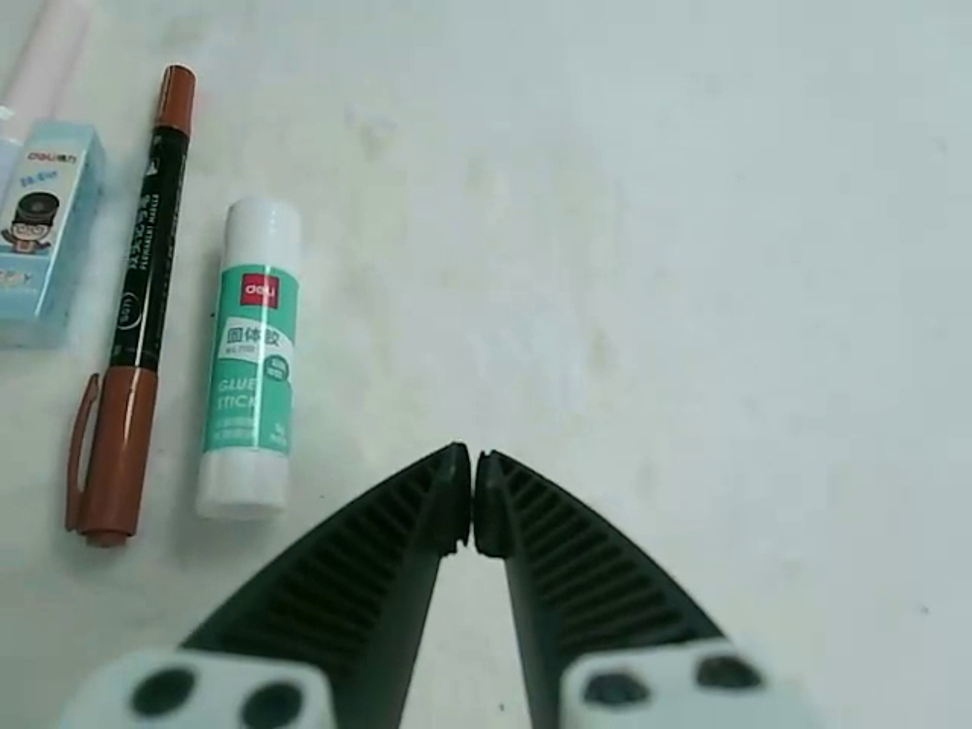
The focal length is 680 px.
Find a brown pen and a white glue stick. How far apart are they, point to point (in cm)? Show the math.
Brown pen: at (138, 304), depth ≈ 17.7 cm
White glue stick: at (251, 357), depth ≈ 16.8 cm
Gap across the image ≈ 3.5 cm
Depth gap = 17.7 − 16.8 = 0.9 cm
Straight-line distance = √(gap across the image² + depth gap²) = √(3.5² + 0.9²) = 3.6 cm
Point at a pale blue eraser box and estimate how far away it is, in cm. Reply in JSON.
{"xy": [44, 228], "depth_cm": 17.5}
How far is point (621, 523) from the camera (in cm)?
18.6
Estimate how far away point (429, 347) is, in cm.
19.4
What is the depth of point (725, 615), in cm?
18.1
